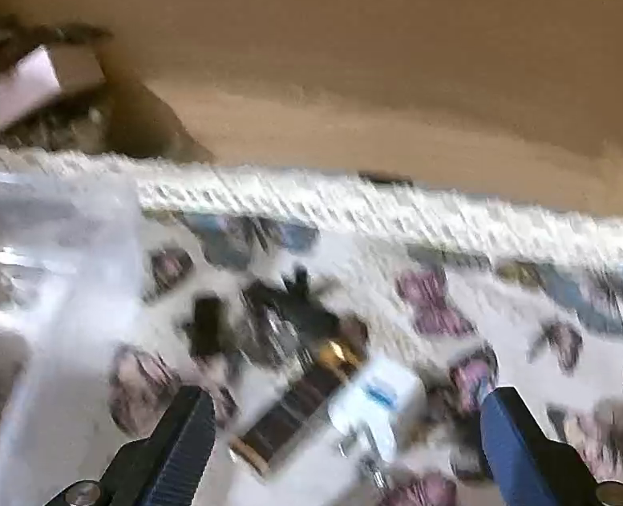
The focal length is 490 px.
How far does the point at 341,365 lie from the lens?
240mm

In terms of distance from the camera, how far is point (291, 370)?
0.814 feet

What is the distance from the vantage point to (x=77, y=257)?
11.42 inches

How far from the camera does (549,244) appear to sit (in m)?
0.309

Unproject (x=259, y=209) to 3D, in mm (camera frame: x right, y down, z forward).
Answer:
(-35, -29, 326)

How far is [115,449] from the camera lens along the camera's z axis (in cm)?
20.8

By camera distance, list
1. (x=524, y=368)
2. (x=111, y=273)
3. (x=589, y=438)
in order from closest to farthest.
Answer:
(x=589, y=438), (x=524, y=368), (x=111, y=273)

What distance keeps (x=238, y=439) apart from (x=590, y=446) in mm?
180

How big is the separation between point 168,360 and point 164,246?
8.1 centimetres

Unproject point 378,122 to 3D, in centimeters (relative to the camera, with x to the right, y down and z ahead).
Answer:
(5.0, -10.1, 37.0)

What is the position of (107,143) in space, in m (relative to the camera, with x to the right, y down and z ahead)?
(-0.155, -0.084, 0.349)

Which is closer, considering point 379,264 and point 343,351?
point 343,351

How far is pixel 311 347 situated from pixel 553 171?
26.1cm

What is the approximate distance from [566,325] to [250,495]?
0.683ft

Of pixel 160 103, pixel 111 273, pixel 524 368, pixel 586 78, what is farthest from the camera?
pixel 160 103

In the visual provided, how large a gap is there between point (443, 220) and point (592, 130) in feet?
0.515

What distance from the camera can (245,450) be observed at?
0.691 ft

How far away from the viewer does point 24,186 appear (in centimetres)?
24.2

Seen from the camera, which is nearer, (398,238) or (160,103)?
(398,238)

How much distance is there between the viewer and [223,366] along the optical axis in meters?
0.246

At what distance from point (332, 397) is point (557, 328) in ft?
0.481

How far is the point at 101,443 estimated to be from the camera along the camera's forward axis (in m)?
0.210
